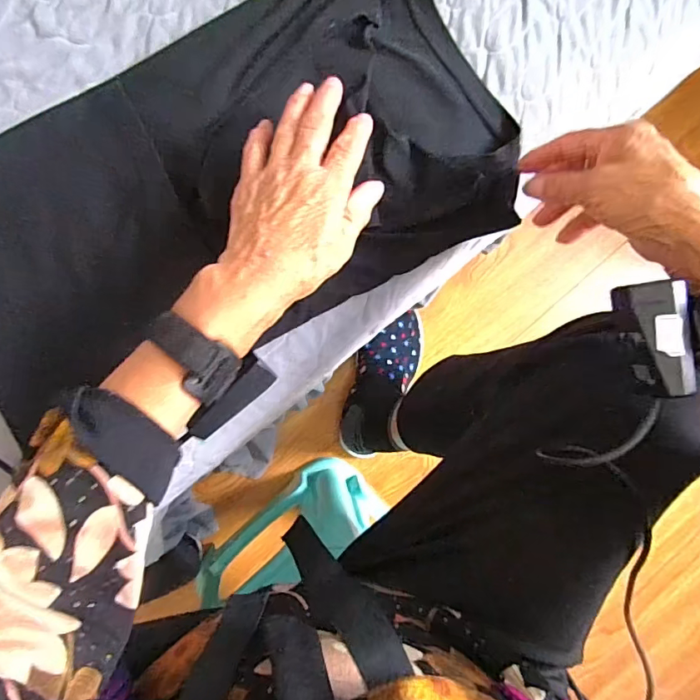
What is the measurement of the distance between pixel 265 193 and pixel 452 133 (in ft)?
0.602

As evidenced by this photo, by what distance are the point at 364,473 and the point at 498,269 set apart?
16.02 inches

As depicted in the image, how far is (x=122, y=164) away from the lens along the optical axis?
14.32 inches

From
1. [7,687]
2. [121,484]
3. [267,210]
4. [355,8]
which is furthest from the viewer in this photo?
[355,8]

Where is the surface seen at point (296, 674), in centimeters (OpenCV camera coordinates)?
(-2.9, 16.9, 25.1)

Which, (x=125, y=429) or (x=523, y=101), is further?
(x=523, y=101)

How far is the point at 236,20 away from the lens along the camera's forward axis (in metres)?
0.386

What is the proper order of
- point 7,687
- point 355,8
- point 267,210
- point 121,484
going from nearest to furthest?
point 7,687 → point 121,484 → point 267,210 → point 355,8

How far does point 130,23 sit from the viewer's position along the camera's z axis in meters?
0.384

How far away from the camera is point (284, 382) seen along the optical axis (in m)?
0.407

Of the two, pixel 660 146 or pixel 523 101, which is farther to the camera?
pixel 523 101

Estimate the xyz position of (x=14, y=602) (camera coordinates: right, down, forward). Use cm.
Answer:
(-15.4, 11.6, 20.8)

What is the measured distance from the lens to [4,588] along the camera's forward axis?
8.36 inches

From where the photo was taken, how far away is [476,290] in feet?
2.707

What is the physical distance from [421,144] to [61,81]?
304 millimetres

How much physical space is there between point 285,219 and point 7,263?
231mm

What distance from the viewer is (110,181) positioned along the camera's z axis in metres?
0.362

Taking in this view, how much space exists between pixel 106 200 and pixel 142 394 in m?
0.191

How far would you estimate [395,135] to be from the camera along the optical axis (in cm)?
39.4

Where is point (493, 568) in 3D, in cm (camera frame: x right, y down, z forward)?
(11.0, 17.1, 39.1)

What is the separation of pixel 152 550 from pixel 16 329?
38.2cm

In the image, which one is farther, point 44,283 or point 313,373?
point 313,373

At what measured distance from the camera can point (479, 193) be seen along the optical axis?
1.326 ft
